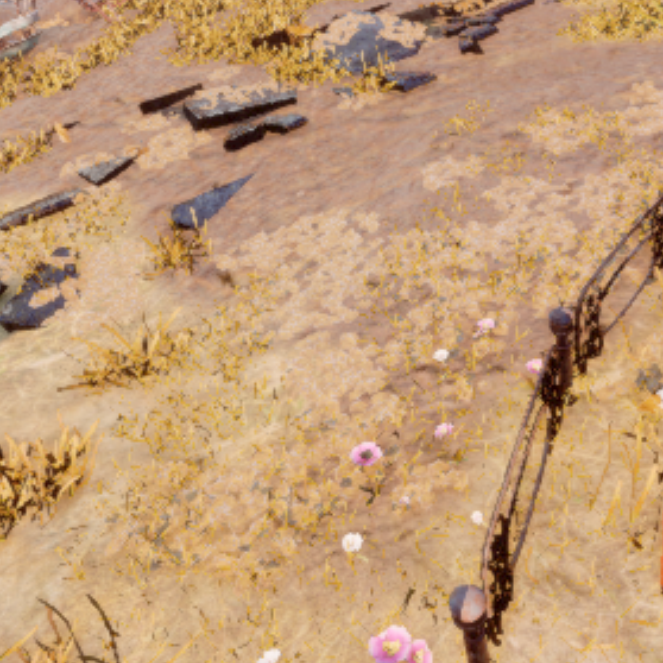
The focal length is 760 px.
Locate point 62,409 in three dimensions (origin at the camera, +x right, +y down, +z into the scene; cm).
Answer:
(-220, 61, 679)

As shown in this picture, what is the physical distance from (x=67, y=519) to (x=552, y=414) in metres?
3.38

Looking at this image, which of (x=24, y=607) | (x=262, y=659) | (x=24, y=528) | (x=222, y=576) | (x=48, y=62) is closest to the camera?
(x=262, y=659)

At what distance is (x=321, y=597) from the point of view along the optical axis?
4.36 m

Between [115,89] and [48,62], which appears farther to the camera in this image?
[48,62]

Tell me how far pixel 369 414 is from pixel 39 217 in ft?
21.1

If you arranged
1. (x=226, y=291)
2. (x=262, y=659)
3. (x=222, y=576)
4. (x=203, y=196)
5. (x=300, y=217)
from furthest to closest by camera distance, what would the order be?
(x=203, y=196) → (x=300, y=217) → (x=226, y=291) → (x=222, y=576) → (x=262, y=659)

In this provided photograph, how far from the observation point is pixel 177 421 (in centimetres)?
605

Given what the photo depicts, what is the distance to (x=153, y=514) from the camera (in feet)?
16.4

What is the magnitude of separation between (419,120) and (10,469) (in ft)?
21.8

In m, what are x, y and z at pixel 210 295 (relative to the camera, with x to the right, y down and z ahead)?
(-1.16, -0.39, 7.70)

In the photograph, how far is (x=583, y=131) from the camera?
26.0 ft

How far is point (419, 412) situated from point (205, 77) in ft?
33.6

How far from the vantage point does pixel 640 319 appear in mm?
5496

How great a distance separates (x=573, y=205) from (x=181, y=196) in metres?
5.04

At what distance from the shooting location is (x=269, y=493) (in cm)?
486

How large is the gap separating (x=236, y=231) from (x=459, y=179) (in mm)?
2598

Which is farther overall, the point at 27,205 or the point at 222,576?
the point at 27,205

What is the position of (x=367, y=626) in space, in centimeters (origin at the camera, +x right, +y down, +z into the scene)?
(21, 152, 417)

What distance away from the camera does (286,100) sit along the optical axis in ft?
38.1

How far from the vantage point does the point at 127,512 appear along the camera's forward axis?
525 centimetres

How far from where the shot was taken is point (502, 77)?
35.7ft

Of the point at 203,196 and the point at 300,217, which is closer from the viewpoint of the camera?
the point at 300,217
